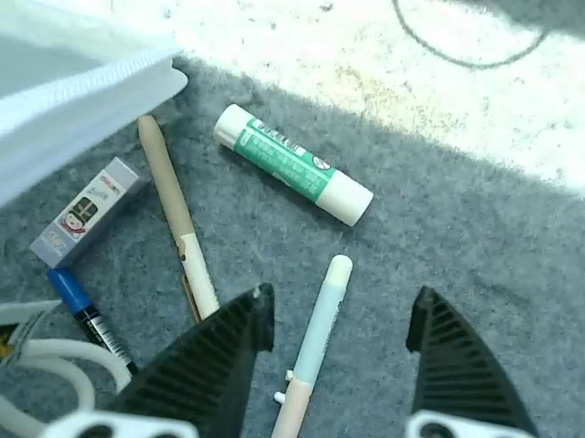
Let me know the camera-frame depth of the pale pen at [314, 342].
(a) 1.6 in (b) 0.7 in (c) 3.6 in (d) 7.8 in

d

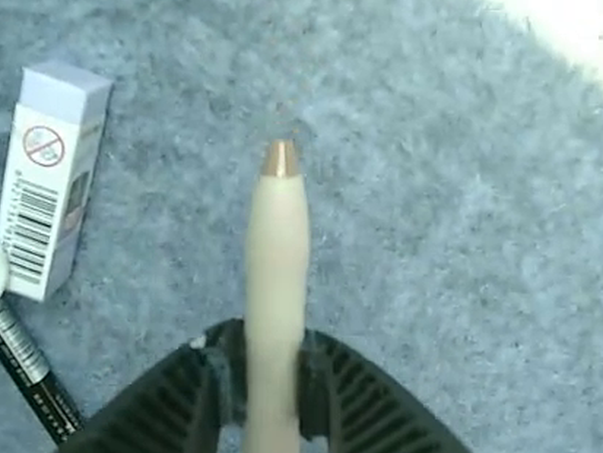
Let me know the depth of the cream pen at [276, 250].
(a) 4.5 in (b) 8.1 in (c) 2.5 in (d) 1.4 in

a

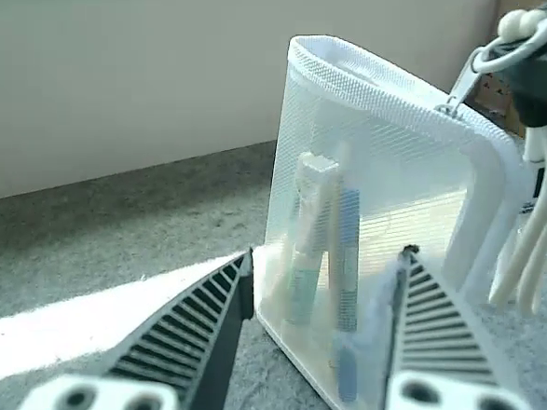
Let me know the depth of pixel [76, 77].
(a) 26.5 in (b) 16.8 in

b

